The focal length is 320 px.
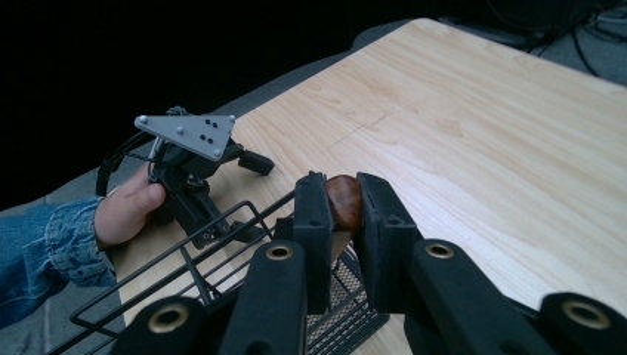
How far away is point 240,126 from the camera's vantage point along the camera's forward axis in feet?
1.574

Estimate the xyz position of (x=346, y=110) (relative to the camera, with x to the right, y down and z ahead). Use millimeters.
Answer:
(47, -94, 452)

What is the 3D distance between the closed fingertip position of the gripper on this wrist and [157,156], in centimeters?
23.6

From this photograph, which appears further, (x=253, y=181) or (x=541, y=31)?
(x=541, y=31)

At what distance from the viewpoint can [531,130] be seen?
0.362 metres

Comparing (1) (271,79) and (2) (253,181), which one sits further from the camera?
(1) (271,79)

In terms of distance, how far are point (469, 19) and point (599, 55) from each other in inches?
21.57

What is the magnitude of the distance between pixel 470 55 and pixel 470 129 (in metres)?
0.157

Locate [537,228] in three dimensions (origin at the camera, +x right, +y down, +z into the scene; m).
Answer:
(0.205, 0.047, 0.291)

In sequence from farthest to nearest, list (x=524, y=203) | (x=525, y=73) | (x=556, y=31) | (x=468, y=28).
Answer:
(x=468, y=28)
(x=556, y=31)
(x=525, y=73)
(x=524, y=203)

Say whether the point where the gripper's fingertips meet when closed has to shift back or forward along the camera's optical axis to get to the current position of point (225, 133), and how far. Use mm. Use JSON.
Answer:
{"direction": "forward", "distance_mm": 189}

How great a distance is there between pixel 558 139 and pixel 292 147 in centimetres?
30.5

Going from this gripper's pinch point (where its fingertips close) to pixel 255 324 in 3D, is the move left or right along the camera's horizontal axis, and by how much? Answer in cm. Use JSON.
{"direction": "left", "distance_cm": 1.8}

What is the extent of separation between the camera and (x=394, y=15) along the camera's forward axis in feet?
5.225

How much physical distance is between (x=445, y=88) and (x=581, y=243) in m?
0.247

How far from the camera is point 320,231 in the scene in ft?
0.244

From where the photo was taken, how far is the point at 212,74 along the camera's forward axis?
1.291 m

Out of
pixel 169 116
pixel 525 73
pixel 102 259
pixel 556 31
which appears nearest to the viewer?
pixel 169 116

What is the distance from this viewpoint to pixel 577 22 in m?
1.426

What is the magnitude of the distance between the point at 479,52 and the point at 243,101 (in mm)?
1094

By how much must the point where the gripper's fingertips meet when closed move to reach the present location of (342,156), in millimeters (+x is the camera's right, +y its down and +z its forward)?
(27, -33, 286)

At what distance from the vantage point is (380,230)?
0.254 feet

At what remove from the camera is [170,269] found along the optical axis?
34.7 centimetres

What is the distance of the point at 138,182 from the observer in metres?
0.319

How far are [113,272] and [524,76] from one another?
1.843 ft

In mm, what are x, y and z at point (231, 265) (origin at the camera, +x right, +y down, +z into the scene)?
(-84, 91, 330)

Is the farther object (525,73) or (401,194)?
(525,73)
